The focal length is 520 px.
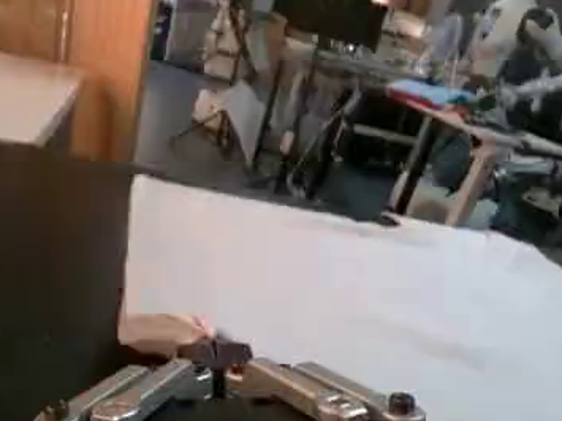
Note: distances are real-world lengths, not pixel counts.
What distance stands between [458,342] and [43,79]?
0.918 m

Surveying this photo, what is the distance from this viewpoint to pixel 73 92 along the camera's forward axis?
0.995 metres

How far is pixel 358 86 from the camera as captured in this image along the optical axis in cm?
254.8

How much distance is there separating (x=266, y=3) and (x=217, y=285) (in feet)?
10.893

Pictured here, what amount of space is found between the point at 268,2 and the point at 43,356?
3.460m

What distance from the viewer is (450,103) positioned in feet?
6.998

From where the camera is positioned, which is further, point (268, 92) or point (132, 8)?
point (268, 92)

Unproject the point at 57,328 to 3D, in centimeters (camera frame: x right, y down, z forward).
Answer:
(-16.5, 8.8, 36.4)

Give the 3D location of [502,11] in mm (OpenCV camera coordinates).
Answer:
(1184, -1084, 3138)

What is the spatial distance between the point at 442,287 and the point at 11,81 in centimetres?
84.8

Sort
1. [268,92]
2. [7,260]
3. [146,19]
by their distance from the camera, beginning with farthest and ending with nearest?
[268,92] → [146,19] → [7,260]

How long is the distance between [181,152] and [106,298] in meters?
3.254

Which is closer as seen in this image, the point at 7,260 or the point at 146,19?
the point at 7,260

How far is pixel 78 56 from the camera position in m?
1.260

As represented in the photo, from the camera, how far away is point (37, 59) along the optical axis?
1.173 metres

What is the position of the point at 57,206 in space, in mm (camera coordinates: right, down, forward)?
(-241, -5, 534)

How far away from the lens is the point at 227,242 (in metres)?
0.559

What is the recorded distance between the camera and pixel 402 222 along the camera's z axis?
75.9cm

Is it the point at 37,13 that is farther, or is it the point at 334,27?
the point at 334,27

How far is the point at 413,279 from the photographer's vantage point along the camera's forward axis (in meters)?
0.597

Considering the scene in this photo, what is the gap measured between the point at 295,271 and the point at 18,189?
0.316 m

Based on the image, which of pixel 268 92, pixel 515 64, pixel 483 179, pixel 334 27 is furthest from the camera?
pixel 268 92

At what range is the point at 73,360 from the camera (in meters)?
0.341
